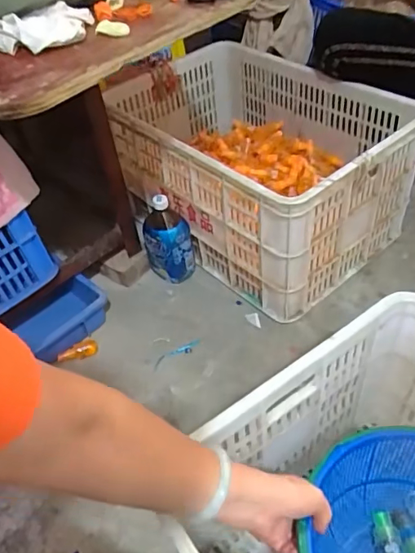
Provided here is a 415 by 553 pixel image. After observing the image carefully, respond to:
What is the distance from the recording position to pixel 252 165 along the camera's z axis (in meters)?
1.123

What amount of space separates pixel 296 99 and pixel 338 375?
0.773m

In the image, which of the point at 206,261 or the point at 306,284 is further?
the point at 206,261

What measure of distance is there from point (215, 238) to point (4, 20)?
1.811ft

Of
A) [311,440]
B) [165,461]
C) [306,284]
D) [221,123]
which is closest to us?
[165,461]

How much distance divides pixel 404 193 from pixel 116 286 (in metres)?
0.672

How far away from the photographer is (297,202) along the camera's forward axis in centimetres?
79.0

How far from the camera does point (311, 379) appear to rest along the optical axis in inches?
23.65

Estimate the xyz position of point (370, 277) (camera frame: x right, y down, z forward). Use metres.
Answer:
(0.363, 0.003, 1.093)

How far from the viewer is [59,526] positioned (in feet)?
2.544

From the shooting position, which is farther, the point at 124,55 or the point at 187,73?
the point at 187,73

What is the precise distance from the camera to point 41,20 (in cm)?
62.1

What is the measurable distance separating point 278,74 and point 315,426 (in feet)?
2.795

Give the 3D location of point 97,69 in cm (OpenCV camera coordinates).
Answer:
(-12.3, -23.2, 56.1)

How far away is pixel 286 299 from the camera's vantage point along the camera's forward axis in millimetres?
990

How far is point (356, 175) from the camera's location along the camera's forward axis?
0.860 metres

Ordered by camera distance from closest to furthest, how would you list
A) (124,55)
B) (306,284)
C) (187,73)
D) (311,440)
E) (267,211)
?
(124,55), (311,440), (267,211), (306,284), (187,73)

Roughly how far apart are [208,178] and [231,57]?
0.472 m

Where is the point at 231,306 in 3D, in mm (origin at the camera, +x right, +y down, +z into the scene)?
(53, 66, 1059)

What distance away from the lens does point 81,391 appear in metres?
0.370

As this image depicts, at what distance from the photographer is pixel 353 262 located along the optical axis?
106.6 centimetres

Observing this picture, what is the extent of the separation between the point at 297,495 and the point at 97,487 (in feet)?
0.694

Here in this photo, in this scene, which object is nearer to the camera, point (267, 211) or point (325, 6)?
point (267, 211)
